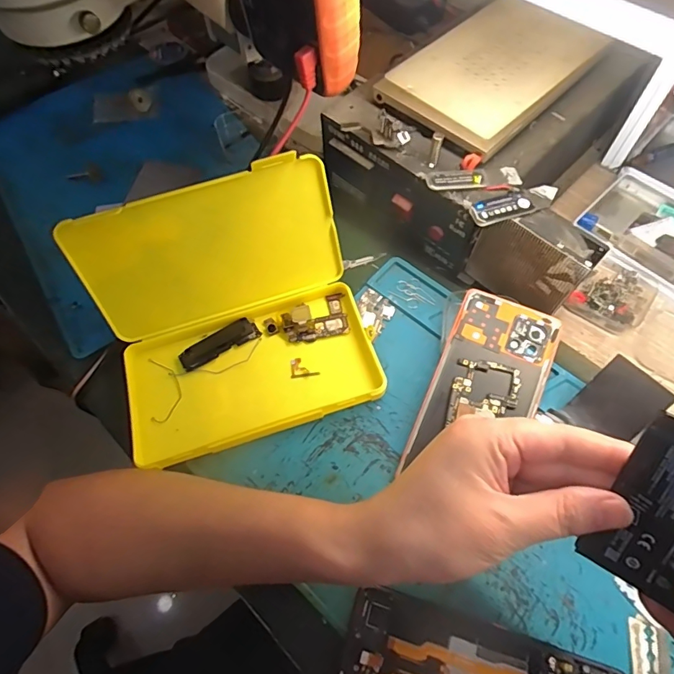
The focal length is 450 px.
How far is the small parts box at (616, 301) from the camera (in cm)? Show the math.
Opposite edges: (580, 284), (644, 319)
Actual span ≈ 6.2 cm
Apparent span = √((644 - 580)² + (319 - 284)²) = 73 px
Depth = focal length × actual span / apparent span = 450 × 6.2 / 73 = 38.2 cm
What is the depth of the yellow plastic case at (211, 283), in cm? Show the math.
Opposite edges: (78, 397), (358, 314)
Actual span ≈ 21.0 cm
Apparent span = √((358 - 78)² + (397 - 314)²) = 292 px
Depth = focal length × actual span / apparent span = 450 × 21.0 / 292 = 32.4 cm
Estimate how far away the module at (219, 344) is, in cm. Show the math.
Opposite edges: (180, 363), (255, 325)
Actual span ≈ 6.9 cm
Apparent span = √((255 - 180)² + (363 - 325)²) = 84 px
Depth = focal length × actual span / apparent span = 450 × 6.9 / 84 = 37.0 cm
